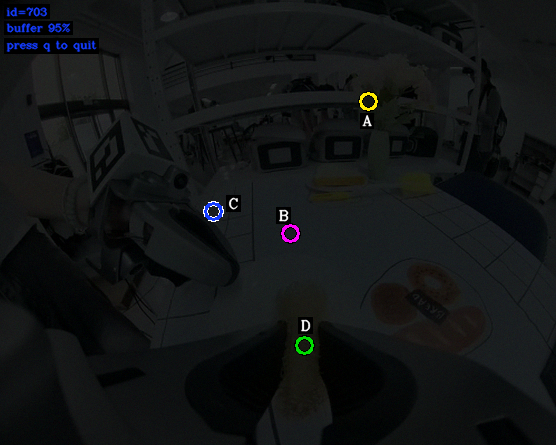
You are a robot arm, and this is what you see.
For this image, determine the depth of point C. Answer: I'd say 40.4cm.
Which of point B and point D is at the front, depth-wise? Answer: Point D is nearer.
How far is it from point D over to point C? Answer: Looks like 37.6cm.
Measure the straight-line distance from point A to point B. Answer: I'd say 34.9cm.
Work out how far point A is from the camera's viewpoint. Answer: Maybe 30.8cm.
